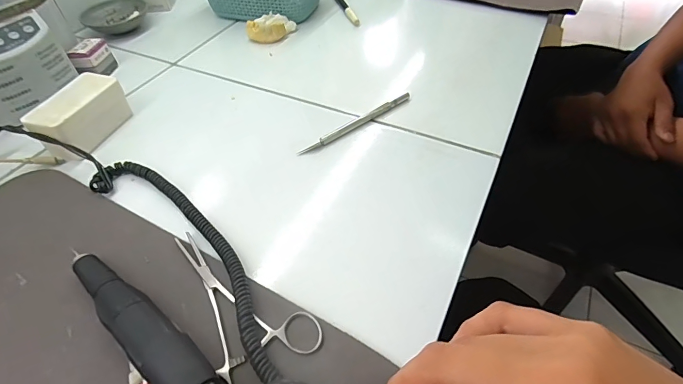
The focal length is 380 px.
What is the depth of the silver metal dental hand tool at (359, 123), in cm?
37.9
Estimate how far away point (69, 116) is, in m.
0.351
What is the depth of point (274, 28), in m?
0.493
